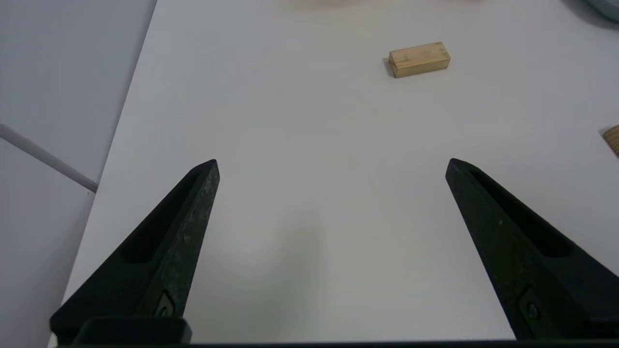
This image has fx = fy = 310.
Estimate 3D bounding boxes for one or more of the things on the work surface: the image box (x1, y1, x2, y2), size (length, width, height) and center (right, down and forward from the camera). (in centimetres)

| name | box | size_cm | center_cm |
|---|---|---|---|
| wooden block | [388, 42, 450, 78] | [6.2, 2.9, 1.5] | [12.3, -12.8, 35.3] |

